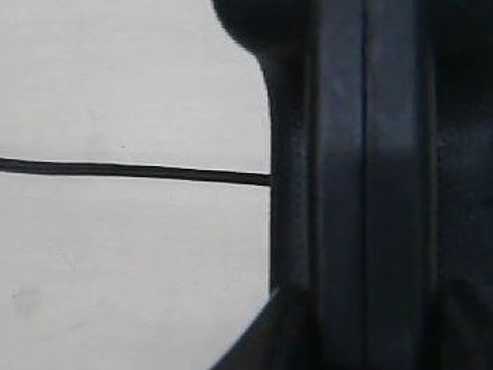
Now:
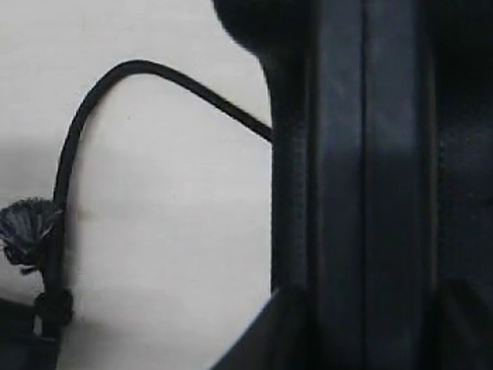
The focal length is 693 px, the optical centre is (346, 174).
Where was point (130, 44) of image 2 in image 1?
[126, 44]
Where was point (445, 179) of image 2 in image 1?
[447, 176]
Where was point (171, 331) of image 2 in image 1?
[167, 332]
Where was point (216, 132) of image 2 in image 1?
[213, 133]
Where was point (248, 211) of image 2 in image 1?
[245, 212]
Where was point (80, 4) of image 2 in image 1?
[77, 4]
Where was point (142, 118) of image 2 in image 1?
[139, 119]
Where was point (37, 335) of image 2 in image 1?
moved
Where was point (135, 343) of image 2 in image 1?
[132, 344]
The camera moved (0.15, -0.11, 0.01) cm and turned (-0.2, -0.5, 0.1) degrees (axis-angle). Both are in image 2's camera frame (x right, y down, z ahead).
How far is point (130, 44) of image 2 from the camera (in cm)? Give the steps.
In image 1: (126, 44)
Lens distortion: small
Without the rotation = (126, 44) rotated by (0.2, 0.5, -0.1) degrees = (132, 42)
Parallax in x = 132 − 130 = 2 px, too small to triangulate
Estimated depth ≈ 37.2 cm
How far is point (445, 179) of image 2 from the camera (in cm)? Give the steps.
In image 1: (447, 176)
Lens distortion: small
Without the rotation = (447, 176) rotated by (0.2, 0.5, -0.1) degrees = (453, 173)
Parallax in x = 453 − 445 = 8 px, too small to triangulate
Estimated depth ≈ 13.2 cm
